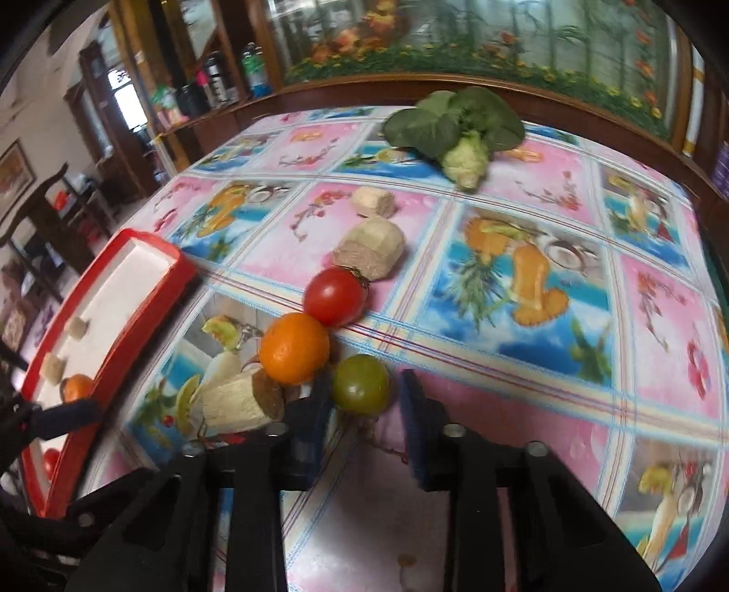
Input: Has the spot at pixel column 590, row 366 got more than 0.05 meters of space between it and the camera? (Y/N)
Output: Y
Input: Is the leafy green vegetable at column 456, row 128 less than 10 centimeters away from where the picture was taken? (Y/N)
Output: N
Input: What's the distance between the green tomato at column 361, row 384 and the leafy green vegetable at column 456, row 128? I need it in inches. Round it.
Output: It comes to 8 inches.
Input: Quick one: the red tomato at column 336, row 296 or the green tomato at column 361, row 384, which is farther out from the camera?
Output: The farther one is the red tomato.
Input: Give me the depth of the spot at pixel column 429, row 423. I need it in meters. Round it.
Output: Roughly 0.08 meters from the viewpoint.
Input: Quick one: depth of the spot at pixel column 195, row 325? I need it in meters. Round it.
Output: The spot at pixel column 195, row 325 sits about 0.17 meters away.
